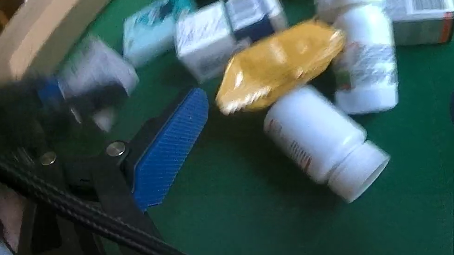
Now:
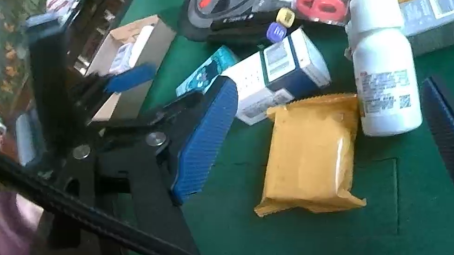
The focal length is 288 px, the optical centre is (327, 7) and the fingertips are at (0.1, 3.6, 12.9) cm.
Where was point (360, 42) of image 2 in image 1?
[346, 12]
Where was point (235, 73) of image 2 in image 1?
[193, 21]
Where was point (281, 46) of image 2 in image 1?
out of view
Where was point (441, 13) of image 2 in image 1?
[414, 9]
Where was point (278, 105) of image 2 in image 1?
[234, 58]
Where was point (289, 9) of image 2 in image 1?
out of view
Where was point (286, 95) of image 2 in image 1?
[246, 46]
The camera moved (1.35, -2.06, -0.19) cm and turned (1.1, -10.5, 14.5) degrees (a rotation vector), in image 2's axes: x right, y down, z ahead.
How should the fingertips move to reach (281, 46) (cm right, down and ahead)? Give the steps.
Same point in image 1: out of view, so can't triangulate
Depth ≈ 20.5 cm
Right of the camera = (x − centre x) × depth ÷ focal length = (281 − 327) × 20.5 ÷ 288 = -3.3 cm
Down from the camera = (y − centre y) × depth ÷ focal length = (46 − 7) × 20.5 ÷ 288 = 2.8 cm
From the fingertips = (right, down, depth) − fingertips = (-3.3, 2.8, 20.5) − (0.1, 3.6, 12.9) = (-3.4, -0.8, 7.6) cm
Between the fingers? no
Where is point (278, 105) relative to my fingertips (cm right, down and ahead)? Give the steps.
Same point in image 1: (234, 58)
Lens distortion: small
Without the rotation = (234, 58) rotated by (-1.1, 10.5, -14.5) degrees = (304, 76)
Shift in y = 76 − 105 = -29 px
Pixels from centre = 76 − 7 = 69 px
Depth = (focal length × move down − pixels from centre × move ahead) ÷ shift = (288 × (-2.06) − 69 × (-0.19)) ÷ (-29) = (-593.28 − (-13.11)) ÷ (-29) = -580.17 ÷ (-29) = 20.0 cm
Right of the camera ≈ -3.5 cm
Down from the camera ≈ 7.2 cm
From the fingertips = (right, down, depth) − fingertips = (-3.5, 7.2, 20.0) − (0.1, 3.6, 12.9) = (-3.6, 3.6, 7.1) cm
Between the fingers? no
